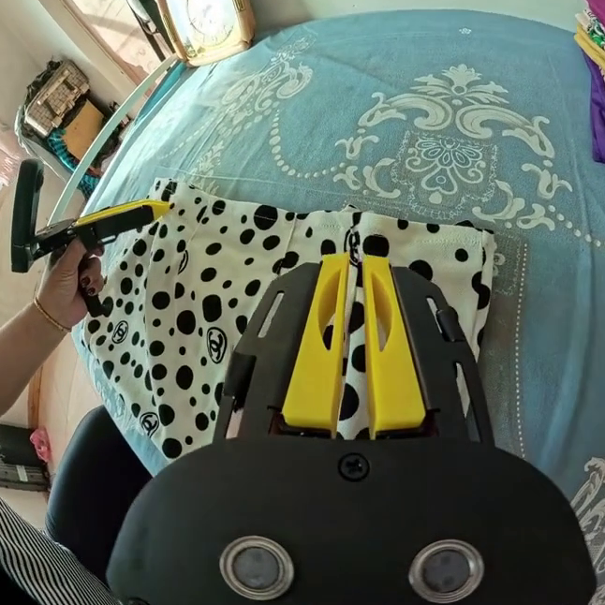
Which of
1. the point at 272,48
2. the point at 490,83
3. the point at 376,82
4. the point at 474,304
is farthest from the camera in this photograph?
the point at 272,48

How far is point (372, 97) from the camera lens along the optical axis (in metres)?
0.282

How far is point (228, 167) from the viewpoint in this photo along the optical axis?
371 millimetres

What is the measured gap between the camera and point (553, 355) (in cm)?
14.0

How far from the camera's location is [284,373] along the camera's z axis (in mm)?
74

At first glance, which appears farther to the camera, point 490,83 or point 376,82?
point 376,82

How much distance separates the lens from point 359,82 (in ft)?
0.988

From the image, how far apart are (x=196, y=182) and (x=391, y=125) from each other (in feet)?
1.055

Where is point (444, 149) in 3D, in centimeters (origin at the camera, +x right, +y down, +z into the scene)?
(14.9, -16.4, 22.2)

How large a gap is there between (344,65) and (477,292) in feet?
1.431

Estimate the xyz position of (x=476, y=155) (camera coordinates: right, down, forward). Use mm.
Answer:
(178, -151, 204)

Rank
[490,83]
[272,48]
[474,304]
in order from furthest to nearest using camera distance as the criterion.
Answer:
[272,48]
[490,83]
[474,304]

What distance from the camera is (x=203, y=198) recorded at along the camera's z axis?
0.341 metres

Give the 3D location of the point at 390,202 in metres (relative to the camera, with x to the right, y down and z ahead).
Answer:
(0.086, -0.099, 0.238)

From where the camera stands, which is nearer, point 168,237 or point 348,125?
point 348,125

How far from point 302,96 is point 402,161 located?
240 mm

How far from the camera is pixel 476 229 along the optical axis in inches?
6.60

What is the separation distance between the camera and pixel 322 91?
33.0cm

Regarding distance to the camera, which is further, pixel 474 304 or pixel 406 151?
pixel 406 151

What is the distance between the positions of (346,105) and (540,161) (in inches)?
10.47

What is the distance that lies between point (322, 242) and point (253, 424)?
192 millimetres

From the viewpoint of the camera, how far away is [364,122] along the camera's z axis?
0.278 m

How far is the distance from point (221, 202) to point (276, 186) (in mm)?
80
